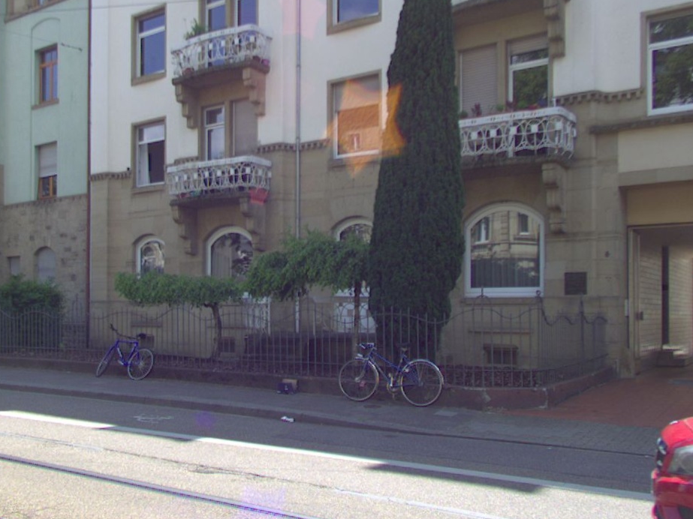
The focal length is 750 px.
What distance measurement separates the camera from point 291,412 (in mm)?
11011

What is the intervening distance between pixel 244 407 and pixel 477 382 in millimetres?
3559

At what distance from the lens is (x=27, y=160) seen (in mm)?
26208

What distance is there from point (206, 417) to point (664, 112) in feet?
37.4

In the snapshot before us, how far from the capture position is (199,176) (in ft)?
66.2

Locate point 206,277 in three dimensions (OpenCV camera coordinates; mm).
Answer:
(-3590, 432, 18953)

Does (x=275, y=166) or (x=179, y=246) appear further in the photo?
(x=179, y=246)

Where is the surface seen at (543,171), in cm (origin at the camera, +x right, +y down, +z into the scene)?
(410, -181, 1701)

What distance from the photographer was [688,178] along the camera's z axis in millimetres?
15885

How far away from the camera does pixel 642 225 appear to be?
17.0 metres

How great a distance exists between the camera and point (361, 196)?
1957 cm

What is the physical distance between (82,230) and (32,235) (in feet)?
8.79

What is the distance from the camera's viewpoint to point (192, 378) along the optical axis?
558 inches

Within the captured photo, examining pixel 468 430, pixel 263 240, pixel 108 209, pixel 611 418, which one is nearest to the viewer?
pixel 468 430

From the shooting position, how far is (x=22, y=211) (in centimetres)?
2626

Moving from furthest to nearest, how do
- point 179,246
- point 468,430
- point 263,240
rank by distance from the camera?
point 179,246 → point 263,240 → point 468,430

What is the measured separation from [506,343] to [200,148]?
10415mm

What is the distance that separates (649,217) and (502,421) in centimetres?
802

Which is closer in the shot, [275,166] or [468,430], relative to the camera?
[468,430]

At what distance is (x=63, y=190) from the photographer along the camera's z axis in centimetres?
2513

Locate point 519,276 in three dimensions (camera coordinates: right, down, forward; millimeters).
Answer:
(3827, 386, 17857)

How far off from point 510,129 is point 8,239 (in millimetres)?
18613

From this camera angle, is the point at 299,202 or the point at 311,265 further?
the point at 299,202
